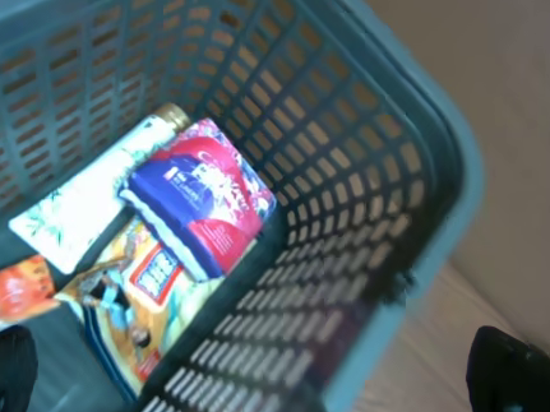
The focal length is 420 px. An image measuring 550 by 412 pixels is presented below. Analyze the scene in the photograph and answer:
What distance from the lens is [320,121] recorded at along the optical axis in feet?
1.299

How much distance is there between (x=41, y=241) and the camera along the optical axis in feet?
1.275

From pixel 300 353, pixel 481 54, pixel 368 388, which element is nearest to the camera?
pixel 300 353

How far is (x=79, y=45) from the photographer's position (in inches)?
11.11

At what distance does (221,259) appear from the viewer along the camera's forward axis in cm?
39.7

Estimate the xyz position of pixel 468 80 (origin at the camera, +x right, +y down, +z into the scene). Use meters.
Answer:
(0.229, -0.148, 0.505)

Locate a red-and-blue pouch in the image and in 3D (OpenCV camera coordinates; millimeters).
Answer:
(202, 200), at (-69, -5, 390)

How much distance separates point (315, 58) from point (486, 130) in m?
0.287

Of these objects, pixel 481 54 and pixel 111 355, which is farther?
pixel 481 54

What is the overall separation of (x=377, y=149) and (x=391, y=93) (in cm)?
5.3

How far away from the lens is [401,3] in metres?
0.499

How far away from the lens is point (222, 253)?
39.7cm

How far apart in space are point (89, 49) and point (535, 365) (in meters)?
0.319

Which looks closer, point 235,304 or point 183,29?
point 183,29

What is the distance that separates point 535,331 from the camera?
68.1 cm

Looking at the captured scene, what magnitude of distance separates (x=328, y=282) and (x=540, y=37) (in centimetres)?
34.0

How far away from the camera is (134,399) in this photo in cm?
37.1

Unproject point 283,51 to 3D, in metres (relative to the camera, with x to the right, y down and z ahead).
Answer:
(0.008, -0.138, 0.369)
